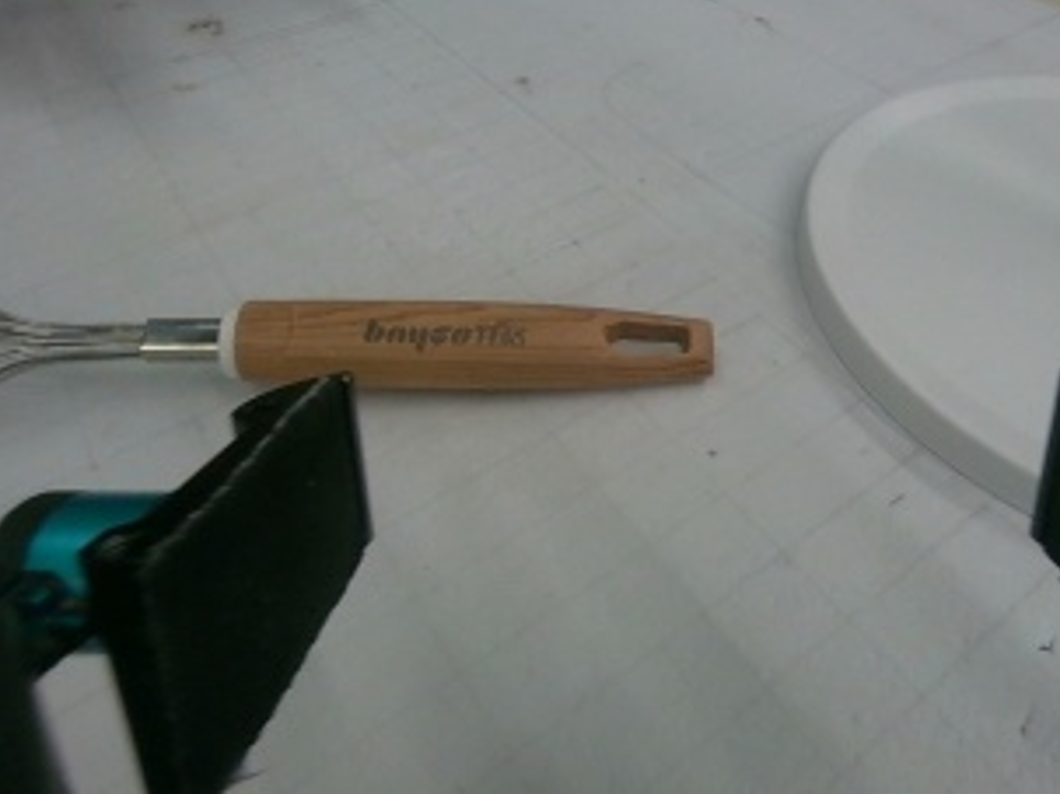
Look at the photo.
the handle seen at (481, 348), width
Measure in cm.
about 2.1 centimeters
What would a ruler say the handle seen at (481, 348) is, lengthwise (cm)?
about 11.9 centimeters
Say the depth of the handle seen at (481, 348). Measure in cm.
about 18.7 centimeters
